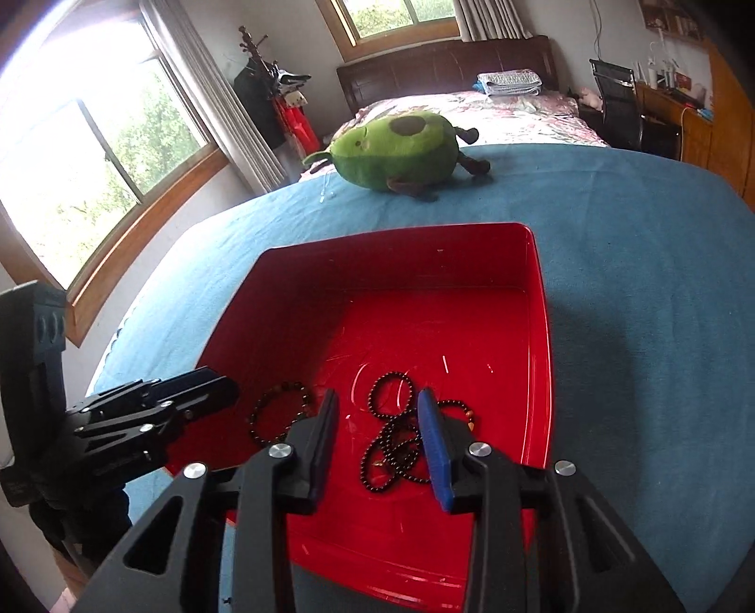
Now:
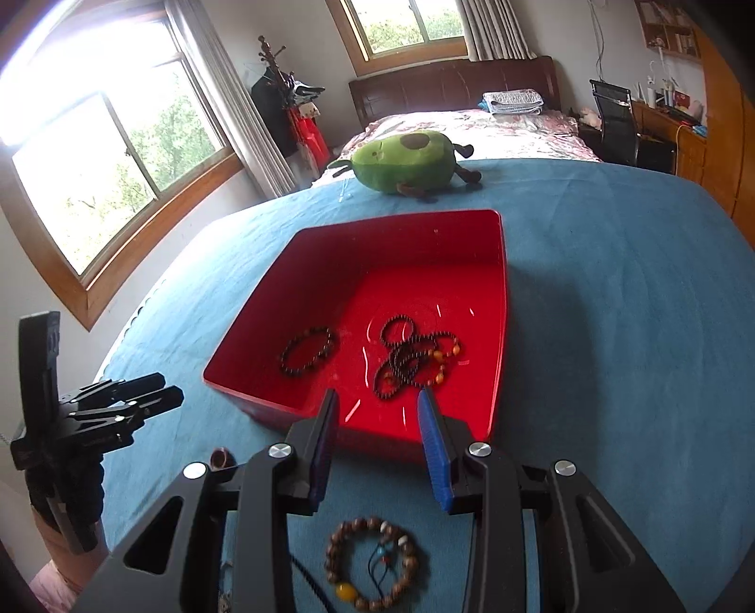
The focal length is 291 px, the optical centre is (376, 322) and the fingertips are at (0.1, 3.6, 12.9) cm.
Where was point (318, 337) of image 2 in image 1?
[292, 396]
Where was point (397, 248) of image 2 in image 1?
[389, 271]
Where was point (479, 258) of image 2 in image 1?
[500, 287]
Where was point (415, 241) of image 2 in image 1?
[414, 262]
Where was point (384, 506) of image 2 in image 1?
out of view
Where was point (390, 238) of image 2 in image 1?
[381, 257]
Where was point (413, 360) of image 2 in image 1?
[411, 444]
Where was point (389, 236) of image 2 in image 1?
[379, 255]
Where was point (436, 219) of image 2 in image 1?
[444, 234]
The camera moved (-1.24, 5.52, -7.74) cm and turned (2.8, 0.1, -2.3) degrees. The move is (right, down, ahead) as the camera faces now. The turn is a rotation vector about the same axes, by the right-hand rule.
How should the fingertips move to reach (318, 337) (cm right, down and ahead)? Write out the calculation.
In image 1: (292, 396)
Lens distortion: small
With the camera's turn undone = (292, 396) rotated by (-2.8, -0.1, 2.3) degrees = (287, 408)
Disparity in y = 408 - 337 = 71 px
Pixels from centre = 408 - 322 = 86 px
Depth = (focal length * move down - pixels from centre * move ahead) / disparity = (291 * 5.52 - 86 * (-7.74)) / 71 = (1606.32 - (-665.64)) / 71 = 2271.96 / 71 = 32.0 cm
Right of the camera = (x - centre x) * depth / focal length = (318 - 376) * 32.0 / 291 = -6.4 cm
Down from the camera = (y - centre y) * depth / focal length = (337 - 322) * 32.0 / 291 = 1.6 cm
From the fingertips = (right, down, depth) - fingertips = (-6.4, 1.6, 32.0) - (0.1, 3.6, 12.9) = (-6.5, -2.0, 19.1) cm
Between the fingers? no
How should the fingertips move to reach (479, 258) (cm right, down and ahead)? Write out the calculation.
In image 1: (500, 287)
Lens distortion: small
With the camera's turn undone = (500, 287) rotated by (-2.8, -0.1, 2.3) degrees = (500, 306)
Disparity in y = 306 - 258 = 48 px
Pixels from centre = 306 - 322 = -16 px
Depth = (focal length * move down - pixels from centre * move ahead) / disparity = (291 * 5.52 - (-16) * (-7.74)) / 48 = (1606.32 - 123.84) / 48 = 1482.48 / 48 = 30.9 cm
Right of the camera: about 11.6 cm
Down from the camera: about -7.3 cm
From the fingertips = (right, down, depth) - fingertips = (11.6, -7.3, 30.9) - (0.1, 3.6, 12.9) = (11.5, -10.9, 18.0) cm
Between the fingers? no
